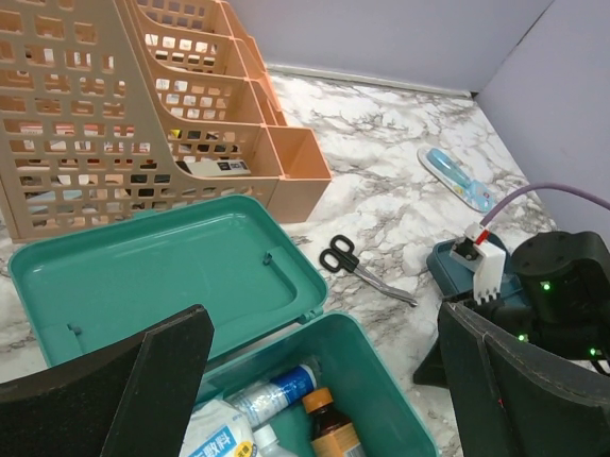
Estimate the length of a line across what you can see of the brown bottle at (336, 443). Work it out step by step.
True span ≈ 4.3 cm
Edge pixels: (315, 452), (357, 435)
Span in the image = √((357 − 315)² + (452 − 435)²) = 45 px
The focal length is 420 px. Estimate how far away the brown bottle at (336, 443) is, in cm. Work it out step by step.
Depth = focal length × true span / span in the image = 420 × 4.3 / 45 = 40.1 cm
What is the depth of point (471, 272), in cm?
64.5
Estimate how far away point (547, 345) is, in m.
0.384
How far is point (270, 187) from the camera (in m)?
0.464
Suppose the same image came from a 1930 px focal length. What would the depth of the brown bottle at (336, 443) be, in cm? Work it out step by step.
Depth = focal length × true span / span in the image = 1930 × 4.3 / 45 = 184.4 cm
